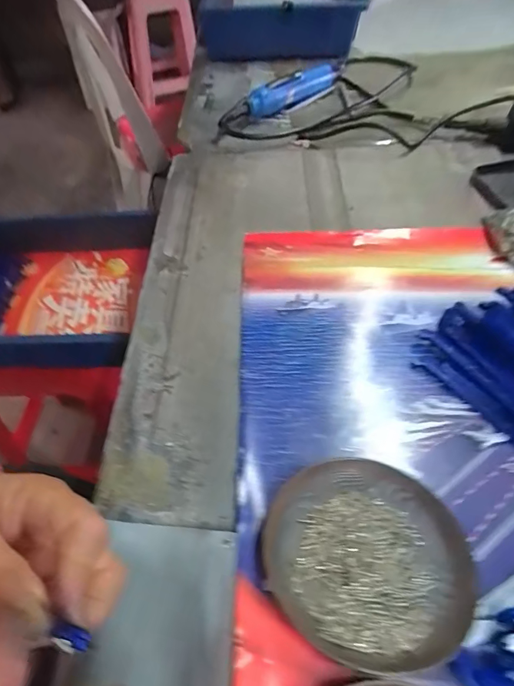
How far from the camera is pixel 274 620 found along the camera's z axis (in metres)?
0.205

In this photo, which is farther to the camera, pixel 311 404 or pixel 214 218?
pixel 214 218

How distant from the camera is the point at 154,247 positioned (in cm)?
45.3

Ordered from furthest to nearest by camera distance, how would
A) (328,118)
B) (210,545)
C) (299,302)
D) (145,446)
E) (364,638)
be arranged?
(328,118) → (299,302) → (145,446) → (210,545) → (364,638)

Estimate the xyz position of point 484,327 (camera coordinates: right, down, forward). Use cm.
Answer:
(17.7, -0.7, 35.1)

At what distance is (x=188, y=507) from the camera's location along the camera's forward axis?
9.94 inches

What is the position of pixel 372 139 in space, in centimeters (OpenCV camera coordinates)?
(14.8, -26.3, 61.8)

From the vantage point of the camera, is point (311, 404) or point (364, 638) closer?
point (364, 638)

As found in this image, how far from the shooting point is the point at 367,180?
21.97 inches

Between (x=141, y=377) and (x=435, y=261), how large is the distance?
1.017 ft

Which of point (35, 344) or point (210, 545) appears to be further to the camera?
point (35, 344)

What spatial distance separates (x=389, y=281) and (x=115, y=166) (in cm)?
99.0

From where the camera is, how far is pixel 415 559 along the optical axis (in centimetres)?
23.2

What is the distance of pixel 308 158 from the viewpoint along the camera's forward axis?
0.587m

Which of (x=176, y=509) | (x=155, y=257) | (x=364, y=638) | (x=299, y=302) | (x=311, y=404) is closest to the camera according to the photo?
(x=364, y=638)

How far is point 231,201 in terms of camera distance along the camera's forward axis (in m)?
0.510

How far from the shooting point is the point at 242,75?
792mm

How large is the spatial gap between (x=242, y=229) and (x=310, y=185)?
123 millimetres

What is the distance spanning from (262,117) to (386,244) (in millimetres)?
334

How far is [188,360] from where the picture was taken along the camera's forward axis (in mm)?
343

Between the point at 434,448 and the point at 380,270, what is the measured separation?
0.196 metres

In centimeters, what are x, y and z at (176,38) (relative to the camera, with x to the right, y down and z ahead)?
(-43.0, -150.8, 229.0)

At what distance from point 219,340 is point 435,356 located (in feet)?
0.584
